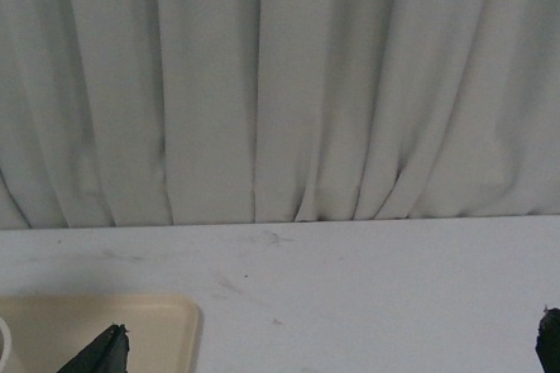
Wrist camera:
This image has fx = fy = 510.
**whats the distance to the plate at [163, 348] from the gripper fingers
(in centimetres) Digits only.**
37.1

